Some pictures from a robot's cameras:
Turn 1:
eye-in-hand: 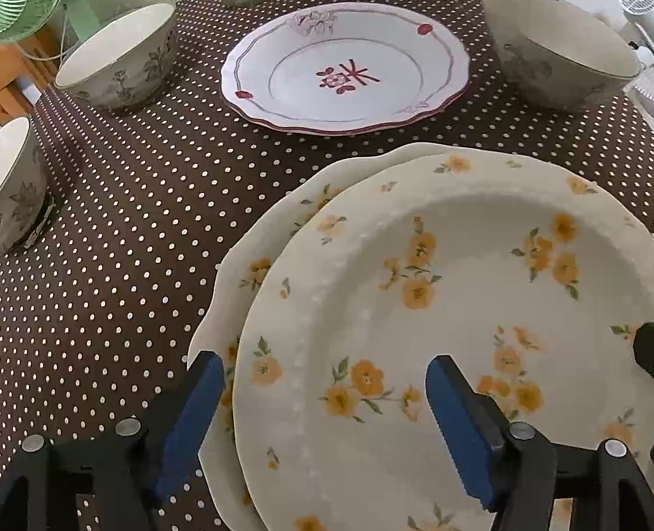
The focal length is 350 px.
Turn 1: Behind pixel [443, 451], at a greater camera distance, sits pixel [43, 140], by 15.7 cm.
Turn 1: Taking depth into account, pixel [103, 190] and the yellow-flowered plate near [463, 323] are 25.8 cm apart.
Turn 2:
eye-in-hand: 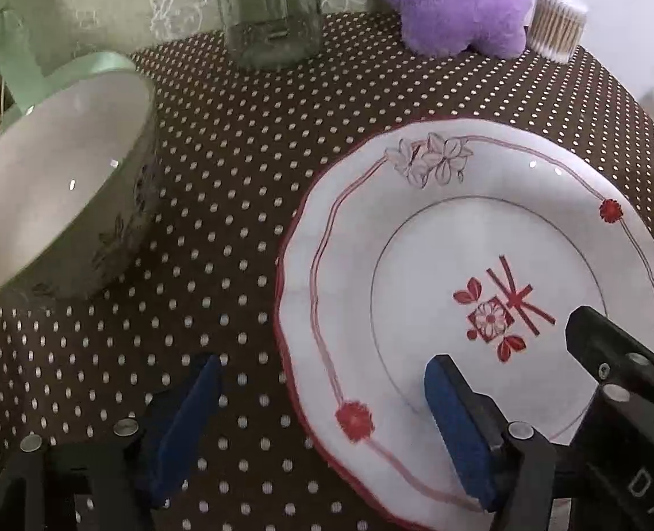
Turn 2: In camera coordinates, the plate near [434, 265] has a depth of 14.1 cm.
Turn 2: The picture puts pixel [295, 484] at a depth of 10.8 cm.
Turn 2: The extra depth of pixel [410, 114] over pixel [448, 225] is 5.1 cm.
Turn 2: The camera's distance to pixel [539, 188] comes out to 14.5 cm.
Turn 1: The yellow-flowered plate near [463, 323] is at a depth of 14.5 cm.
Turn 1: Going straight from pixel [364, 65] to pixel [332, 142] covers 8.3 cm.
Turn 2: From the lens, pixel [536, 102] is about 21.2 cm away.
